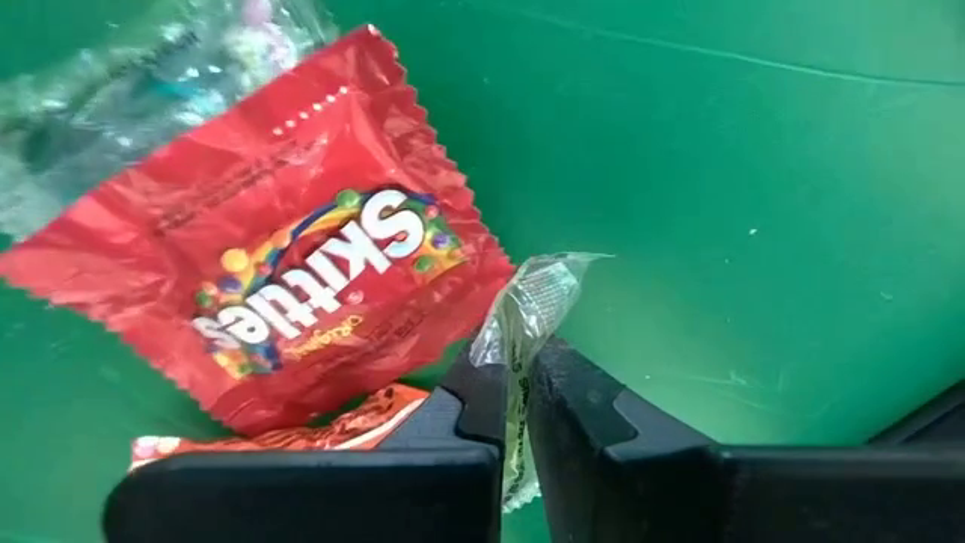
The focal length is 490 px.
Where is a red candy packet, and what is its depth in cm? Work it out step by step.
Position in the image: (282, 255)
Edge pixels: (137, 351), (449, 161)
Apparent size = sqrt((449 - 137)**2 + (351 - 161)**2) = 365 px
True size ~ 8.1 cm
Depth = focal length * true size / apparent size = 490 * 8.1 / 365 = 10.9 cm
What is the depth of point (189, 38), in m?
0.093
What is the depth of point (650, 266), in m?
0.124
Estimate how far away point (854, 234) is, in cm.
12.7
